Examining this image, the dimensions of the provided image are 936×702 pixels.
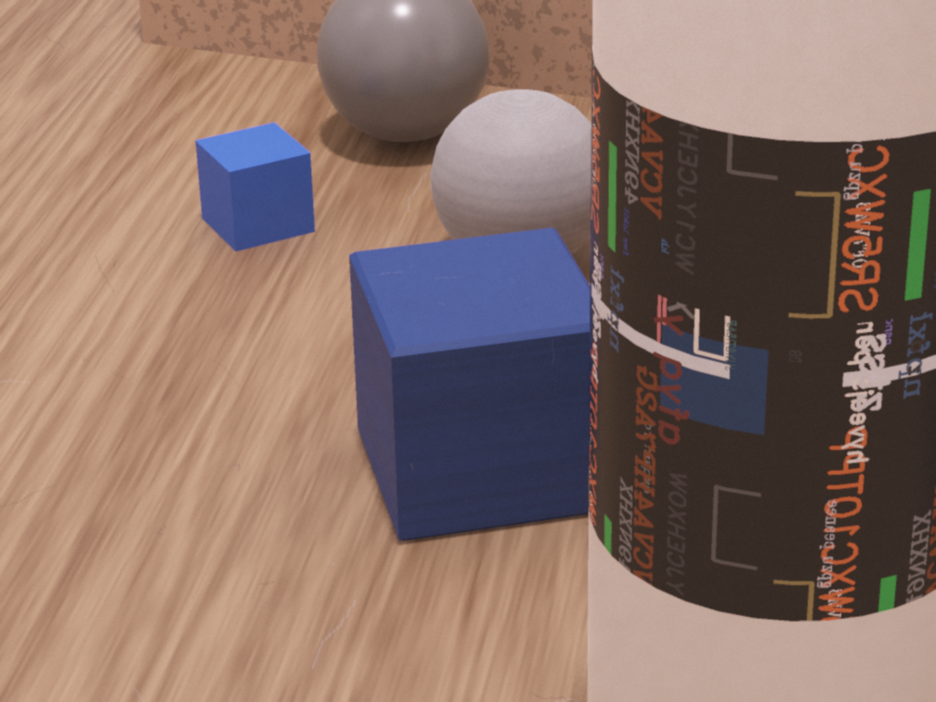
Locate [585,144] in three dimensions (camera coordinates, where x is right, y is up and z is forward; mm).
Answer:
(25, 44, 493)

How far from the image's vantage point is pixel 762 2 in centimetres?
28.4

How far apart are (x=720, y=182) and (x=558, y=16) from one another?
0.296 metres

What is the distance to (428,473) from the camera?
0.411 meters

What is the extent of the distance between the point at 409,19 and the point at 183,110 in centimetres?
7.8

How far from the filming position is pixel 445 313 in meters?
0.409

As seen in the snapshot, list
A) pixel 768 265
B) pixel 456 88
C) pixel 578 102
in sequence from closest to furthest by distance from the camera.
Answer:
pixel 768 265 → pixel 456 88 → pixel 578 102

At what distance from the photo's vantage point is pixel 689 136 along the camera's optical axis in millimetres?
298

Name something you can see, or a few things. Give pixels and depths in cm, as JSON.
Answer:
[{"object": "cube", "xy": [255, 186], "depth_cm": 51.7}]

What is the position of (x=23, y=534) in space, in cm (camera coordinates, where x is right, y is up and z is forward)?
(-8.2, -3.4, 42.3)

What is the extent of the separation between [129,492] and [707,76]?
0.182 metres

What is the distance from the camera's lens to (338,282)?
0.508 m

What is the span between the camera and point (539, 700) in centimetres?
37.7

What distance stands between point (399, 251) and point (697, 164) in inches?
5.47

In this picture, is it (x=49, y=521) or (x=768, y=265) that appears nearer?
(x=768, y=265)

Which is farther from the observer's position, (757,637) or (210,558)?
(210,558)

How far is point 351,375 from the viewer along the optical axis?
472 millimetres

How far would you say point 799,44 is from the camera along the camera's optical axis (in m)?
0.285
